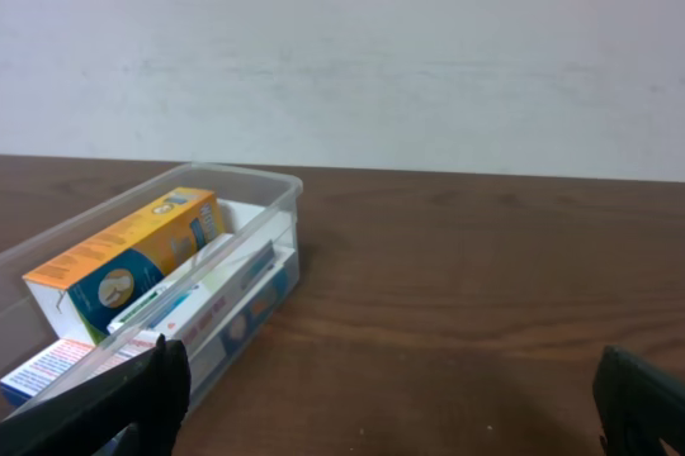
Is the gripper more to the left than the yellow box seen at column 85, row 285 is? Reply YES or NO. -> NO
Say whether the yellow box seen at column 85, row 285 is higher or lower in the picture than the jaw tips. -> The yellow box seen at column 85, row 285 is higher in the picture.
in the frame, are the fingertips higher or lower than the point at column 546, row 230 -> The fingertips are lower in the frame.
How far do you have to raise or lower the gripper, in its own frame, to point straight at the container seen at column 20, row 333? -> For the arm to point straight at the container seen at column 20, row 333, its up/down shift in the gripper's frame is 10.5 centimetres down.
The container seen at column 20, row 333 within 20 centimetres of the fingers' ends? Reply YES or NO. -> NO
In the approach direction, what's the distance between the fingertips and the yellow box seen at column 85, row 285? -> The approach depth from the fingertips to the yellow box seen at column 85, row 285 is about 14.5 centimetres.
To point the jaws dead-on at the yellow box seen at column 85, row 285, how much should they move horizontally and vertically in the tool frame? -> The alignment correction needed for the yellow box seen at column 85, row 285 in the tool frame is 19.3 centimetres to the left and 7.0 centimetres down.
